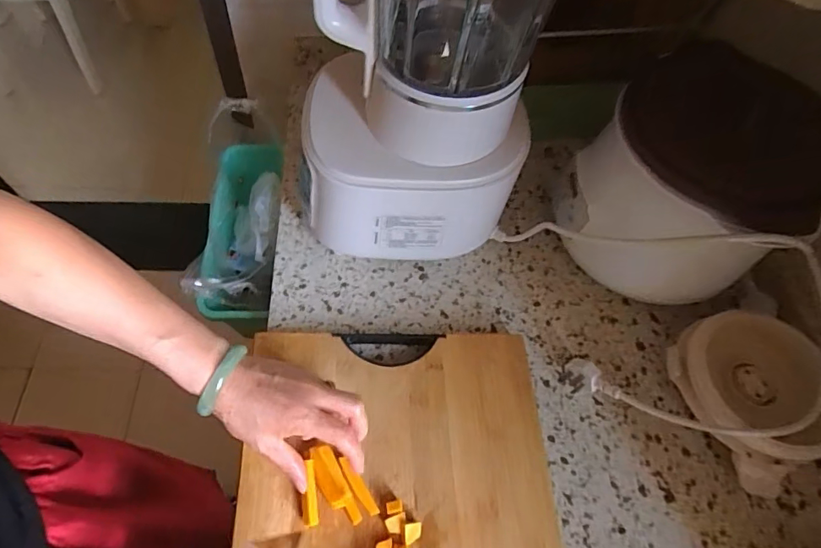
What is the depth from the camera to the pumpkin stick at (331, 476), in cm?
44.1
